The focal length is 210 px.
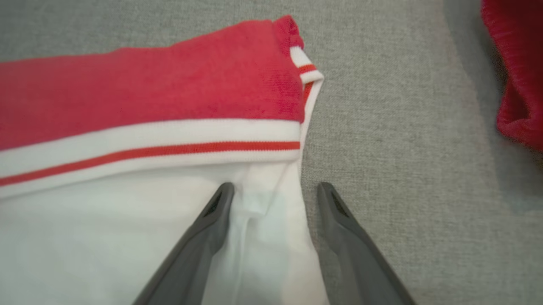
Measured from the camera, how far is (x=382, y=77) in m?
0.11

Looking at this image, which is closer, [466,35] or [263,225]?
[263,225]

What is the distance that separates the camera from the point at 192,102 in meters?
0.09

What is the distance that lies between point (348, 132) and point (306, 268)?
6.6 cm

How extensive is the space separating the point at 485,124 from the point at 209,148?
0.14m

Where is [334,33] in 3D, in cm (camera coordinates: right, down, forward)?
(3.5, -7.6, 11.5)

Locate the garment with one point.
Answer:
(148, 76)

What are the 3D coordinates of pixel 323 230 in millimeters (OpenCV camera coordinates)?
(23, 27, 91)

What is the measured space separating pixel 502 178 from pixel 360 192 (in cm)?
7.4

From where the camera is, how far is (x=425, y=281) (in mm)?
91

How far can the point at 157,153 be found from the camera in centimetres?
8.6

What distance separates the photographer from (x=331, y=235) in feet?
0.27

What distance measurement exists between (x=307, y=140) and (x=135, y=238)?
8.8cm

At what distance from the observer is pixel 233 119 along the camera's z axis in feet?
0.29

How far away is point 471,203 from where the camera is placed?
0.10m

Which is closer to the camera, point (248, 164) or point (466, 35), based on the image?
point (248, 164)

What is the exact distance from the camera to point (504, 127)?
0.10 m
